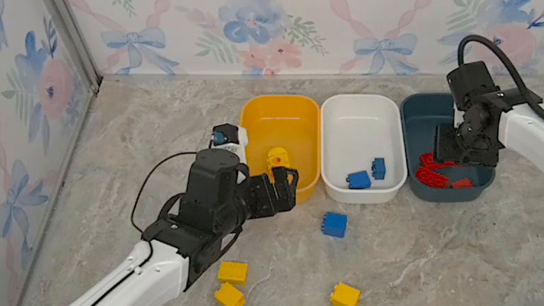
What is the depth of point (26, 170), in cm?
99.6
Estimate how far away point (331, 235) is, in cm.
97.5
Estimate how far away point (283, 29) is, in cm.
116.6
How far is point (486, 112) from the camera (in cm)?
72.8
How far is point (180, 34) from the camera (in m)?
1.175
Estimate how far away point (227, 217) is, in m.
0.702
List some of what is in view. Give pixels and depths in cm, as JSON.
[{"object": "white plastic bin", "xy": [363, 138], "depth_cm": 112.4}]
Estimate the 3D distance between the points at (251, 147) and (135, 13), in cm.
39.1
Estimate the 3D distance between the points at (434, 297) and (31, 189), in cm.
78.0
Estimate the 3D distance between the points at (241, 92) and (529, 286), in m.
0.716
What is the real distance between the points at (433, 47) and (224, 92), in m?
0.491
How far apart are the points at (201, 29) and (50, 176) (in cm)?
44.3
